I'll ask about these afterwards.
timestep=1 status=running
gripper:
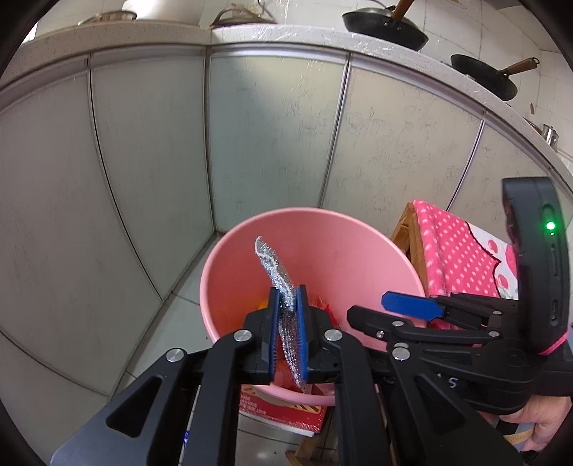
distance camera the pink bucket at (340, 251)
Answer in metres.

Approximately 0.296 m.

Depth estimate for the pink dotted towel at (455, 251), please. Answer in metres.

Approximately 0.247 m.

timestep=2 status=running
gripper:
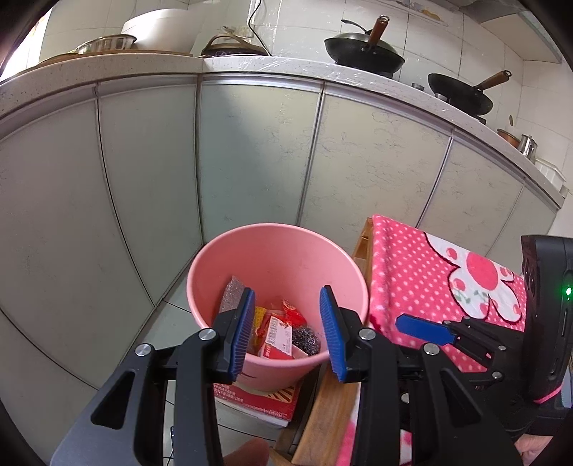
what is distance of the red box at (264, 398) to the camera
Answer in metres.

Approximately 0.317 m.

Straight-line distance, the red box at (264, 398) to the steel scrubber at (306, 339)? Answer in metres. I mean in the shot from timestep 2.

Approximately 0.138 m.

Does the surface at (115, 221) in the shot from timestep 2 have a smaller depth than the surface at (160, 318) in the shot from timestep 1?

Yes.

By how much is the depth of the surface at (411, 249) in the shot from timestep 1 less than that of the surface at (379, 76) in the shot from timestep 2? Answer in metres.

0.130 m.

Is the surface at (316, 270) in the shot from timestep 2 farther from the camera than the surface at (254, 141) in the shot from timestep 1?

No.

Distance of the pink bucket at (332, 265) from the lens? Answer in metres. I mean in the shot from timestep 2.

Approximately 0.327 m.

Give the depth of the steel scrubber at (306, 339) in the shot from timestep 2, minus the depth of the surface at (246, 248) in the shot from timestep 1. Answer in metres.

0.116 m.

